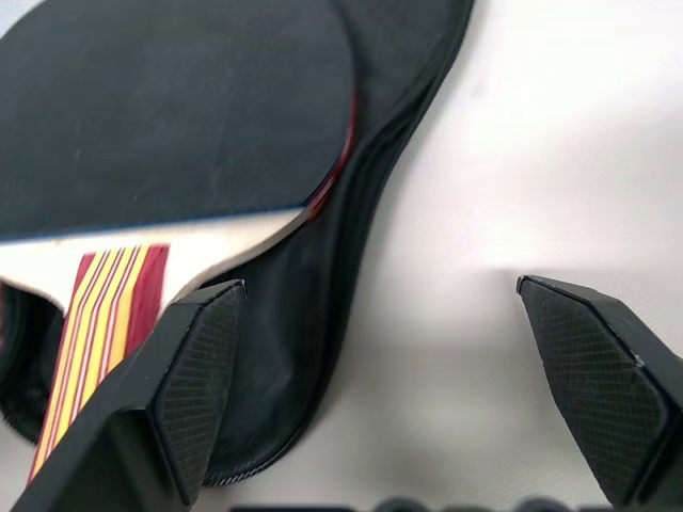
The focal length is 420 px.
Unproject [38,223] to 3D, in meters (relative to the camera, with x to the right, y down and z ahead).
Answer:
(-0.099, -0.011, 0.138)

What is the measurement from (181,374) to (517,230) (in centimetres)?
9.8

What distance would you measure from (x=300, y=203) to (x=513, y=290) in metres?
0.064

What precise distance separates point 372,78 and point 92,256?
104 millimetres

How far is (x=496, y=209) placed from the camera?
0.413 feet

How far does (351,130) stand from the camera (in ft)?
0.422

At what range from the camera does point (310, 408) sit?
0.111 metres

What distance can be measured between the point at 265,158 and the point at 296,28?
60mm

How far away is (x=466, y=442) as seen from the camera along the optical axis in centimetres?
10.1

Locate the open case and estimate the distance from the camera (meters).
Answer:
(397, 128), 0.133 meters

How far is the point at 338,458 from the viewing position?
10.7 cm

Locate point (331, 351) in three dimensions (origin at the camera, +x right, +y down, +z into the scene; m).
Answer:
(-0.001, 0.026, 0.115)

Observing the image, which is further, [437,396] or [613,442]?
[437,396]

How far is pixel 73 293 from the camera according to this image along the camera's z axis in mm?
115

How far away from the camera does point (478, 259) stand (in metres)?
0.120

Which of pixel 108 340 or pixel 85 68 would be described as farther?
pixel 85 68

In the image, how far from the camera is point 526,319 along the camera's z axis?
11.0 cm
